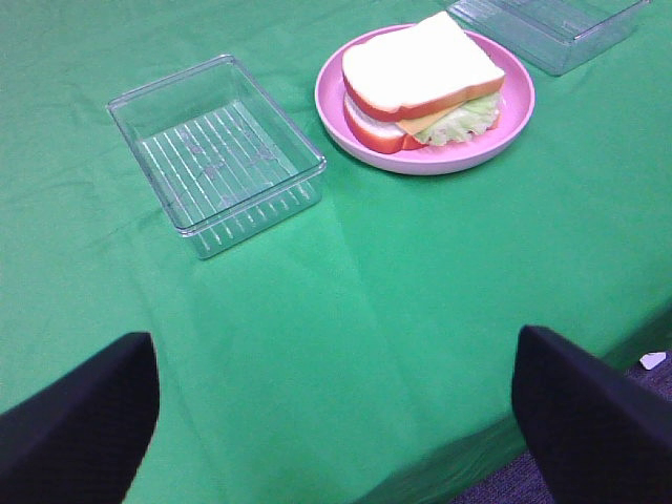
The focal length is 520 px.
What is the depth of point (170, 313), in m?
0.404
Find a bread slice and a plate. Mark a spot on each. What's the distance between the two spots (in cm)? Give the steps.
Bread slice: at (412, 72), depth ≈ 47.8 cm
Plate: at (448, 158), depth ≈ 47.8 cm
Offset in the image plane ≈ 8.5 cm
Depth offset = 47.8 − 47.8 = 0.0 cm
Straight-line distance = √(offset in the image plane² + depth offset²) = √(8.5² + 0.0²) = 8.5 cm
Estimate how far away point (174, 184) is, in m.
0.487
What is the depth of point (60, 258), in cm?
44.2
